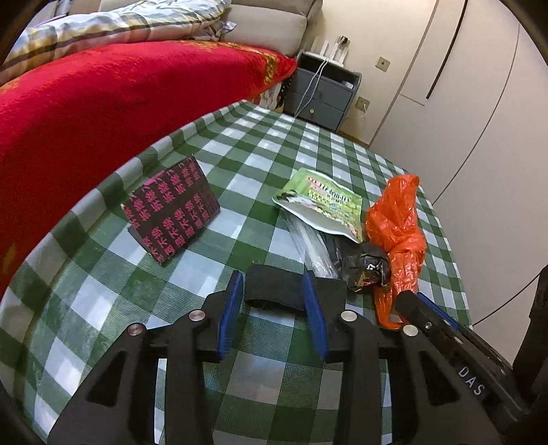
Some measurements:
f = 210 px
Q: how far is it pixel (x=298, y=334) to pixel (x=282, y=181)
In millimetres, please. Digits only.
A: 173
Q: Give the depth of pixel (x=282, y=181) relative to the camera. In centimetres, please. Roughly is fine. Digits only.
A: 25
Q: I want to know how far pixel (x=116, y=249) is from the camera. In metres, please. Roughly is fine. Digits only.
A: 0.13
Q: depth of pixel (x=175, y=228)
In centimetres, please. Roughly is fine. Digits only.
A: 14
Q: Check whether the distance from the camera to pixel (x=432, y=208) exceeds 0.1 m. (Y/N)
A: Y
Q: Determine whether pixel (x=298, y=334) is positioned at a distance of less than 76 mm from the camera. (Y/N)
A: N
